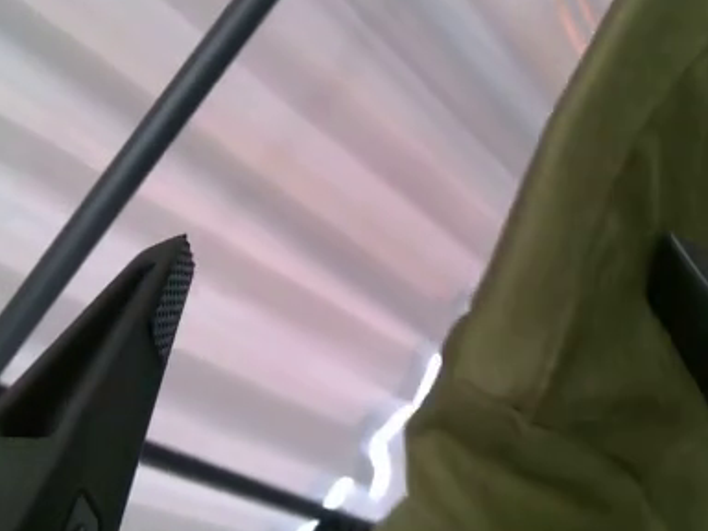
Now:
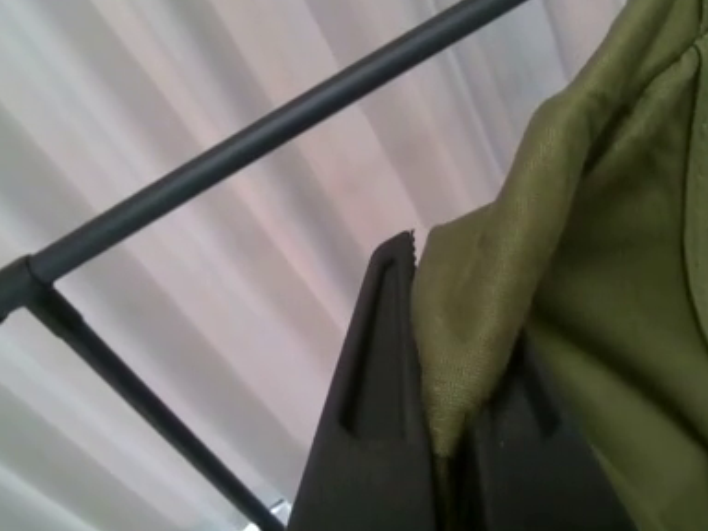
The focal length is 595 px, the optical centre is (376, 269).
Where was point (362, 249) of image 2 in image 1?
[315, 213]
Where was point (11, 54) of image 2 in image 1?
out of view
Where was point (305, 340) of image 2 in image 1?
[297, 318]
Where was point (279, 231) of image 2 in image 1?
[228, 227]
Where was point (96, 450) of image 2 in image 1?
[146, 496]
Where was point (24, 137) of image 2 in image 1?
out of view
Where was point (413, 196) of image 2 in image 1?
[344, 142]
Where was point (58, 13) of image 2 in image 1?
out of view
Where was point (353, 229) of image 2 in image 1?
[298, 197]
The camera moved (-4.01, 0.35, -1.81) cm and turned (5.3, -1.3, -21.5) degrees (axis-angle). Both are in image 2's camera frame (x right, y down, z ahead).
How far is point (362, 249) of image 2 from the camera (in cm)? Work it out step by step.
In image 1: (315, 213)
Lens distortion: small
Corrected for the turn = (315, 213) rotated by (-5.3, 1.3, 21.5) degrees = (343, 251)
Disparity in x = 343 − 362 = -19 px
Pixels from centre = 343 − 376 = -33 px
Depth = (focal length × move right − pixels from centre × move ahead) / disparity = (595 × (-4.01) − (-33) × (-1.81)) / (-19) = (-2385.95 − 59.73) / (-19) = -2445.68 / (-19) = 128.7 cm
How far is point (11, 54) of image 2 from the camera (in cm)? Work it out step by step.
In image 1: out of view, so can't triangulate
Depth by eye ≈ 94.3 cm
